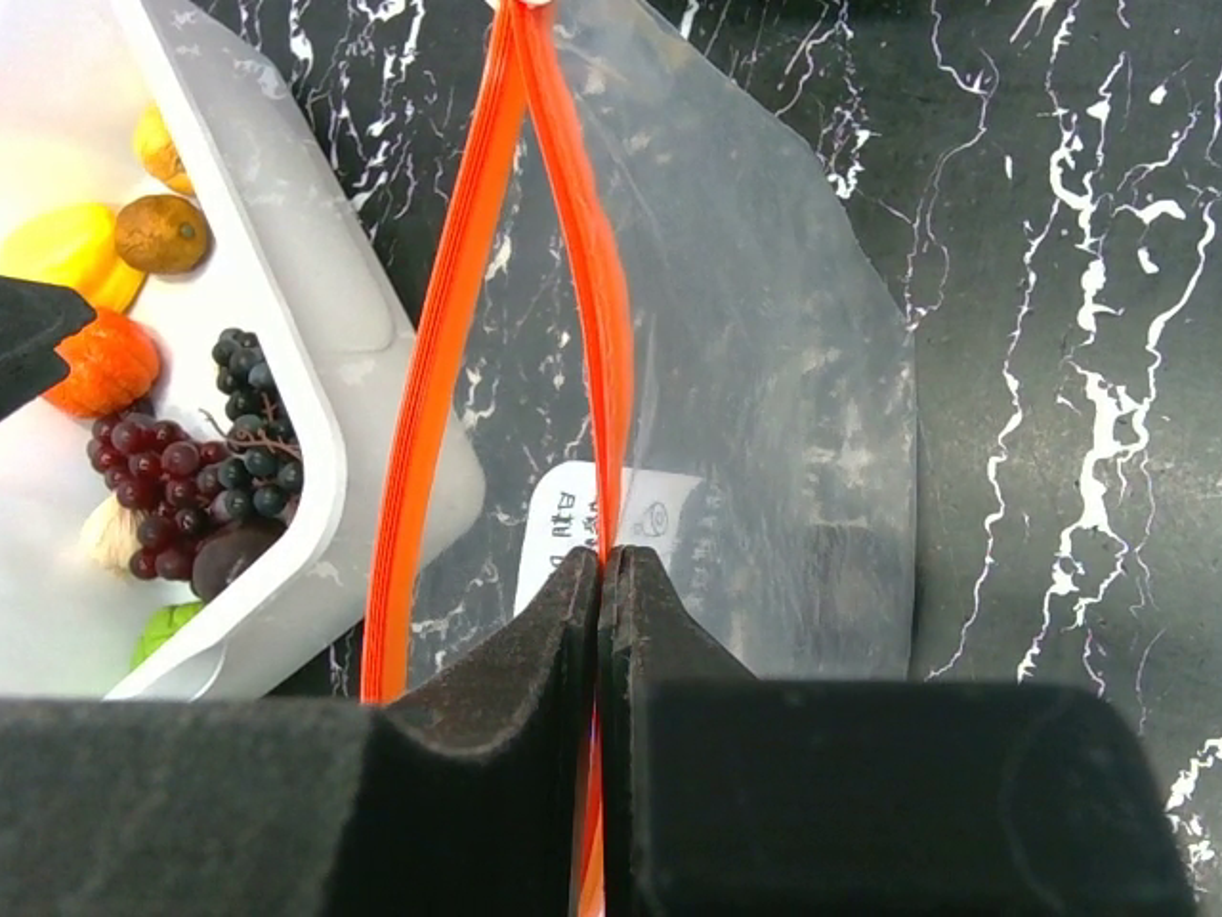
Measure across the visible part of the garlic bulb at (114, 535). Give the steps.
Actual span ≈ 3.8 cm
Edges: (99, 562), (129, 509)
Span in pixels = √((129 − 99)² + (562 − 509)²) = 61 px
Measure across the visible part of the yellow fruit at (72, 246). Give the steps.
Actual span ≈ 7.9 cm
Edges: (17, 227), (131, 266)
Span in pixels = √((131 − 17)² + (266 − 227)²) = 120 px
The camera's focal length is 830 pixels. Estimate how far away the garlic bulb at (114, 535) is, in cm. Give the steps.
Depth = focal length × actual span / span in pixels = 830 × 3.8 / 61 = 51.7 cm
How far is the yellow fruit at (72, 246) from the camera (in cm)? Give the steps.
Depth = focal length × actual span / span in pixels = 830 × 7.9 / 120 = 54.6 cm
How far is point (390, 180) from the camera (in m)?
0.508
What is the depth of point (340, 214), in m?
0.476
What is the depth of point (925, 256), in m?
0.364
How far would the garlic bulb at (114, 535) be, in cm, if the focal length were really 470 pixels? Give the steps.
Depth = focal length × actual span / span in pixels = 470 × 3.8 / 61 = 29.3 cm
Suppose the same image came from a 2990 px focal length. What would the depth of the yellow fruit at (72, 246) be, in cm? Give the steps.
Depth = focal length × actual span / span in pixels = 2990 × 7.9 / 120 = 196.8 cm
